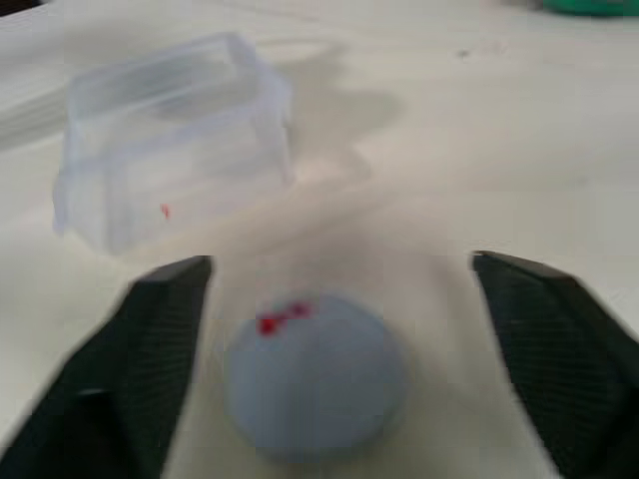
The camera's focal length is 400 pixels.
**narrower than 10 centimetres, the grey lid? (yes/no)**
Yes.

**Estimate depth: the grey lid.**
9.4 centimetres.

